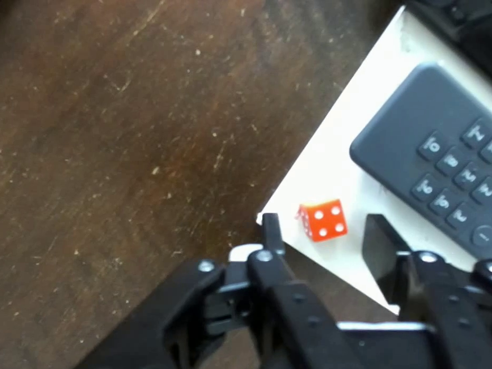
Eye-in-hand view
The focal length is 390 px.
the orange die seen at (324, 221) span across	18 millimetres.
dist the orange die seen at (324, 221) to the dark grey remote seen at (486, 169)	64 millimetres.
